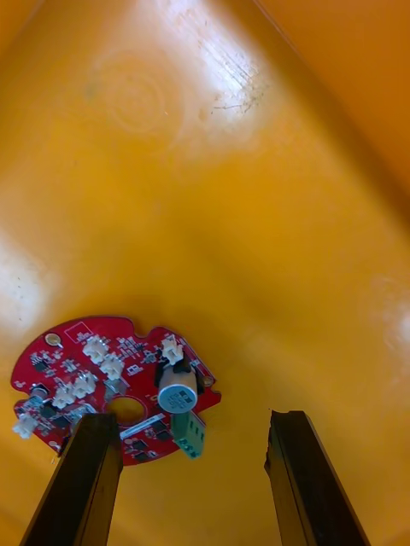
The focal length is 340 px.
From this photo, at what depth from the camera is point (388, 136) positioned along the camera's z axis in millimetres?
124

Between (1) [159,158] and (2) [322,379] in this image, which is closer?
(1) [159,158]

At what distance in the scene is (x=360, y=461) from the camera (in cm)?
17.0

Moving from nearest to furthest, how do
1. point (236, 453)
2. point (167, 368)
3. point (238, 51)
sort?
point (238, 51) < point (167, 368) < point (236, 453)

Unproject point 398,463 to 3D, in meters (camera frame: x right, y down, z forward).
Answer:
(0.103, 0.102, 0.169)

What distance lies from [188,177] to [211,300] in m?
0.053

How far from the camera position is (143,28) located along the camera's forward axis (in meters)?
0.118

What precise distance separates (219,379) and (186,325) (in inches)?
1.25

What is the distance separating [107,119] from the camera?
0.127m

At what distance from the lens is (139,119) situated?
0.127 metres

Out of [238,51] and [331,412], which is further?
[331,412]

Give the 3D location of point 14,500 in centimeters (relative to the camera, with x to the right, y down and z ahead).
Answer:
(-10.2, 13.1, 18.5)

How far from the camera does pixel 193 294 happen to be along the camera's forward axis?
147 millimetres

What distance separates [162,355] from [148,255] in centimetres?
4.2

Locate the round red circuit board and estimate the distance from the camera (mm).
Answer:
(94, 376), 148 mm

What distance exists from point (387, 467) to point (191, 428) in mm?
106

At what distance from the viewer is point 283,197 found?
0.134 meters

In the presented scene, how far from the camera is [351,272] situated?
0.141 m
